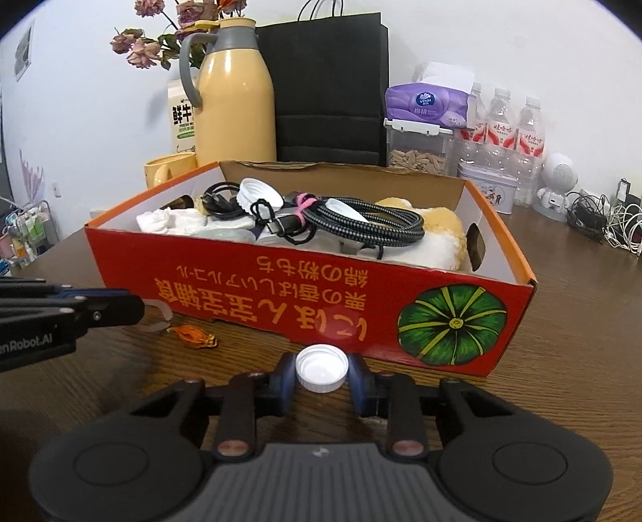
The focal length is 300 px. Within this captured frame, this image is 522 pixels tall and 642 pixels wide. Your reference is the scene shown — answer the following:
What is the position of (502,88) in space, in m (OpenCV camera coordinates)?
(0.344, -0.382, 0.392)

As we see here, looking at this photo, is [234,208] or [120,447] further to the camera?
[234,208]

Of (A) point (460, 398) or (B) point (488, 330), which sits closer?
(A) point (460, 398)

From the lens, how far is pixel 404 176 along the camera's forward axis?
31.8 centimetres

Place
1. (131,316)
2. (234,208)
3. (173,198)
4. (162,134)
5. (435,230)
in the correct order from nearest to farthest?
(131,316) < (435,230) < (234,208) < (173,198) < (162,134)

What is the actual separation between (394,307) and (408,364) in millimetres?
45

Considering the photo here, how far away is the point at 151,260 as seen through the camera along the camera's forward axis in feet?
0.598

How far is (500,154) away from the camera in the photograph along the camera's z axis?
1.455 feet

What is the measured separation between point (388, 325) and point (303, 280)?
0.170ft

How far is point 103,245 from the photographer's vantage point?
0.193m

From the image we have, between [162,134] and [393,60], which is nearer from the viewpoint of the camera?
[393,60]

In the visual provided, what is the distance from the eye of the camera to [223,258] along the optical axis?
0.531 feet

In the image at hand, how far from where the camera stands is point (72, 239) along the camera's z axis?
0.360m

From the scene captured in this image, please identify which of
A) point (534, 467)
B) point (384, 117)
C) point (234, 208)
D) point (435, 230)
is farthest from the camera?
point (384, 117)

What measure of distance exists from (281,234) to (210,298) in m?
0.064

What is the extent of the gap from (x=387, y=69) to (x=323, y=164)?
0.865 ft

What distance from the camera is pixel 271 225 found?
204 millimetres

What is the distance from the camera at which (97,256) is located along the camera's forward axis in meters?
0.205

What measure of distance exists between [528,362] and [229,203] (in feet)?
0.861

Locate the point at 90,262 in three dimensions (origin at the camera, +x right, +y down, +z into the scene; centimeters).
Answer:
(-29.4, -3.5, 29.4)

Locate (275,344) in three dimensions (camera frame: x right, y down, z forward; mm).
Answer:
(-30, 35, 189)

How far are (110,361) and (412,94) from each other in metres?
0.505

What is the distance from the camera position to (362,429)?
0.460 ft
